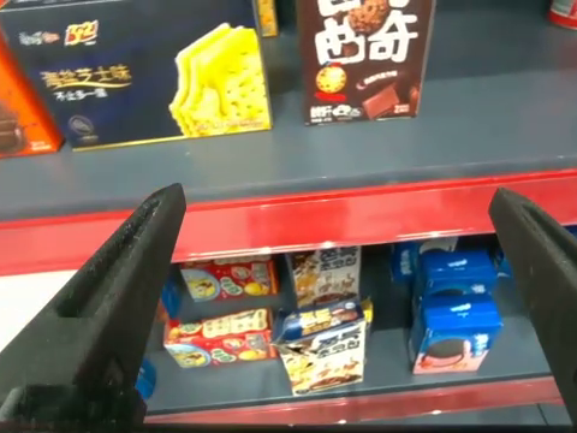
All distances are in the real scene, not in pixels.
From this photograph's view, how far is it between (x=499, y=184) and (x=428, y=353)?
330 millimetres

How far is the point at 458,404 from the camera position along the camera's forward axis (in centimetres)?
57.8

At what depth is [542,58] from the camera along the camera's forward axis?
1.234ft

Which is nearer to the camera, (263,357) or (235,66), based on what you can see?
(235,66)

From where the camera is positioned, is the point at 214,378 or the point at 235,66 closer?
the point at 235,66

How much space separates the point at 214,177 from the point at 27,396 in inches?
8.76

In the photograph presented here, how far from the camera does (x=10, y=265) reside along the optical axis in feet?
0.925

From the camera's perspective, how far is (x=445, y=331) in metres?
0.488

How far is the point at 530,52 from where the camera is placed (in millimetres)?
385

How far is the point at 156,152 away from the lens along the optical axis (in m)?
0.304

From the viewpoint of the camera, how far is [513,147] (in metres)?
0.285

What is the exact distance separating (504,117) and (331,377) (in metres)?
0.387

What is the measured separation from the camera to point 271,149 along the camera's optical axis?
11.71 inches

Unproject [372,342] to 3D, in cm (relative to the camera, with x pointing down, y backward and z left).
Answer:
(19.2, -60.0, -12.8)

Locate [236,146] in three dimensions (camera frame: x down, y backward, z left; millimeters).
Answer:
(-54, -304, 39)

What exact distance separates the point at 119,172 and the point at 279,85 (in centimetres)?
16.0

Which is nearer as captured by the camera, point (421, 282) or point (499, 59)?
point (499, 59)

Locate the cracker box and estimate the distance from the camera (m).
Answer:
(146, 66), 0.271 m
